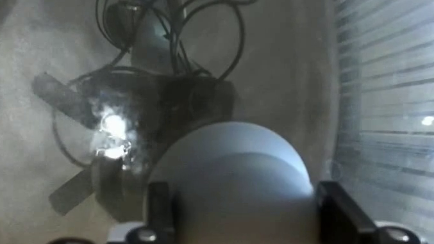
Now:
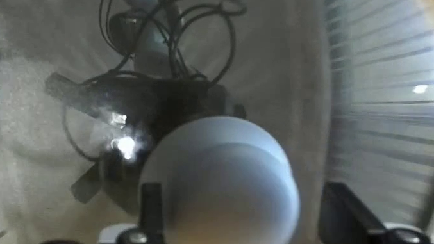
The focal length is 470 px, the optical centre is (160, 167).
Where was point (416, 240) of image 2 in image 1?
on the gripper
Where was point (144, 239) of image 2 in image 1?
on the gripper
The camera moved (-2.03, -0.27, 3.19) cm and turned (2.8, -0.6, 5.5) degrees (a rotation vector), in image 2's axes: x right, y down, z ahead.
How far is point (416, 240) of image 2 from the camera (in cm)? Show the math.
Same point in image 1: it moves with the camera, so can't triangulate
Depth: about 12.3 cm
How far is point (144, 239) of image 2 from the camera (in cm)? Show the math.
Same point in image 1: it moves with the camera, so can't triangulate
Depth: about 12.4 cm
